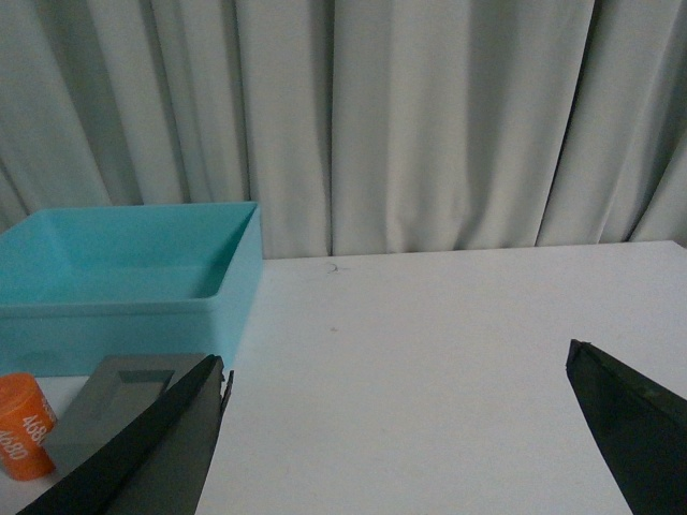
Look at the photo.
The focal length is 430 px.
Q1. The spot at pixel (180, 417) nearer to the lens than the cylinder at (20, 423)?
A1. Yes.

